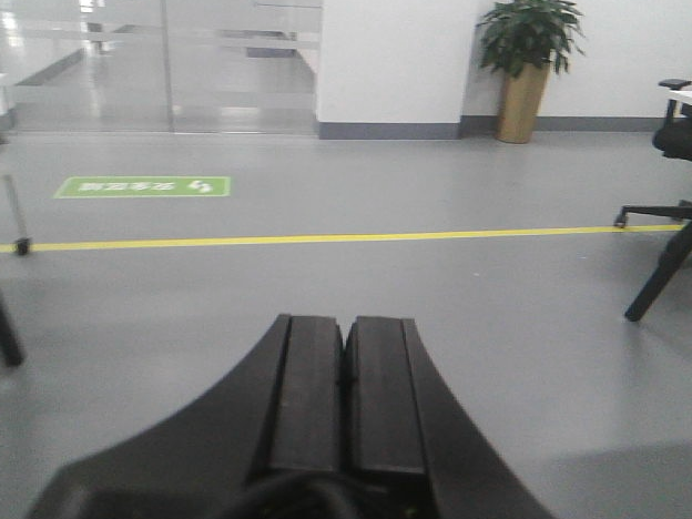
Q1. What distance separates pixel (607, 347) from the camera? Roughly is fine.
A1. 5 feet

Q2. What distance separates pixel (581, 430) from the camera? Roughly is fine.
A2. 4 feet

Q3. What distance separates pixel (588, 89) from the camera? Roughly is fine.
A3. 13 feet

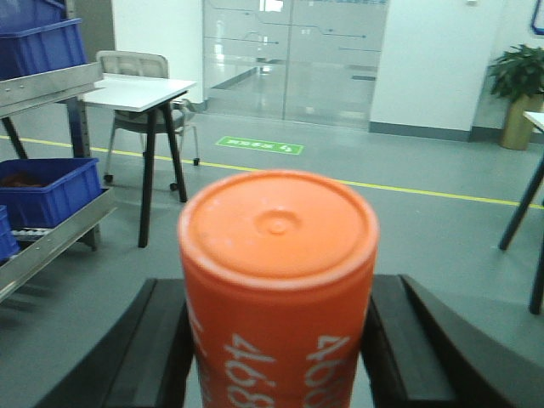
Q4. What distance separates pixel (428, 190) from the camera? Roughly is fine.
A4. 9 feet

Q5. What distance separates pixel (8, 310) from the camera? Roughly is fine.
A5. 5 feet

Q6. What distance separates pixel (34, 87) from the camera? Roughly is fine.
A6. 5 feet

